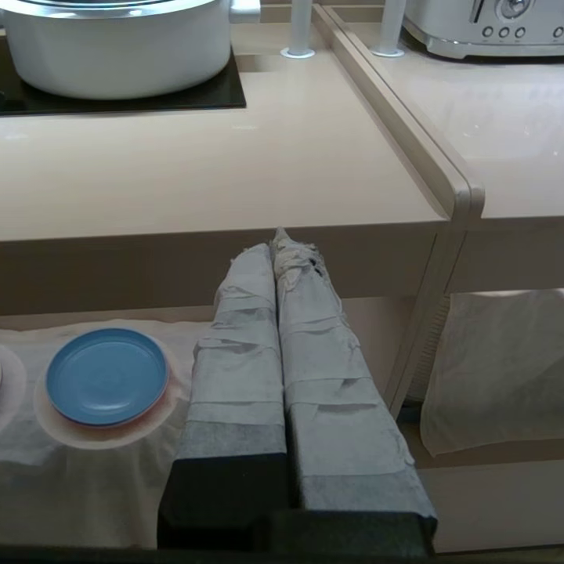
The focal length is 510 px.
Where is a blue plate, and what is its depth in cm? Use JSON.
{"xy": [106, 381], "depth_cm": 84.4}
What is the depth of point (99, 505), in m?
0.774
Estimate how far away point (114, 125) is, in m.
0.625
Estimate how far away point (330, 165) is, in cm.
55.0
